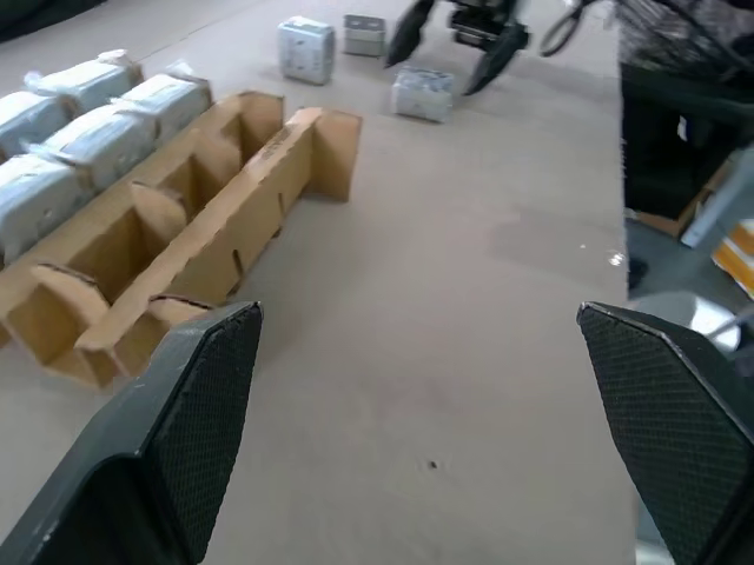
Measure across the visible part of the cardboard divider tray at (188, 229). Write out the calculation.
Actual size ≈ 17.4 cm
Opposite edges: (31, 353), (339, 112)
Apparent size = √((339 - 31)² + (353 - 112)²) = 391 px
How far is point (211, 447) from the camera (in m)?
0.072
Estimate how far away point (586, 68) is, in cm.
44.8
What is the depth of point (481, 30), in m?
0.377
